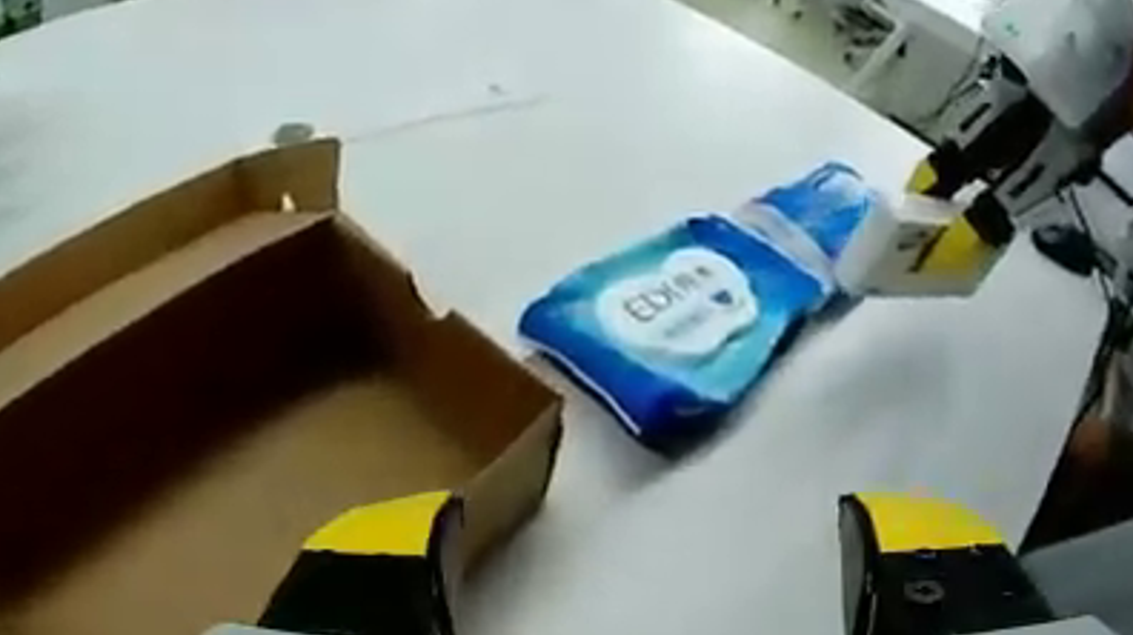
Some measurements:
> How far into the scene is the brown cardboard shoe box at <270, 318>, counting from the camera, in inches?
About 10.0 in.
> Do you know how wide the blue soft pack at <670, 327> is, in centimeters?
It's about 11.8 cm across.
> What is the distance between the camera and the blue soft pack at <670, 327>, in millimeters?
Approximately 339 mm.
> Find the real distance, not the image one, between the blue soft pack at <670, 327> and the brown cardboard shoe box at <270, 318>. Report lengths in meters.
Roughly 0.217 m.
